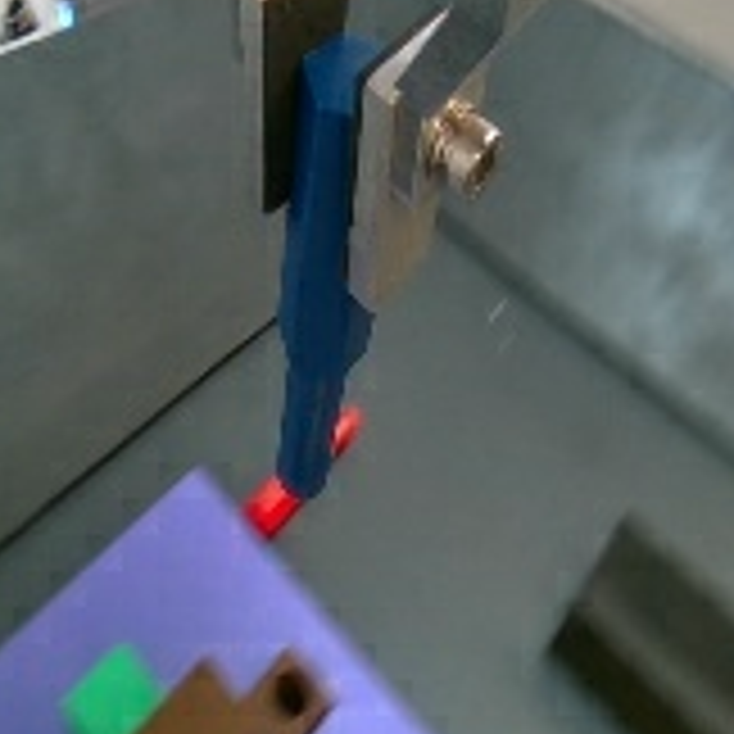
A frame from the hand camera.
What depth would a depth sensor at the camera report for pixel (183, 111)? approx. 0.516 meters
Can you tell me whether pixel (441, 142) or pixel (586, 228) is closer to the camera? pixel (441, 142)
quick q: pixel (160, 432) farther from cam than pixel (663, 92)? nope
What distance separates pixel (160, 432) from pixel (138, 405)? approx. 0.022 meters
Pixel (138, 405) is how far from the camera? approx. 0.487 meters
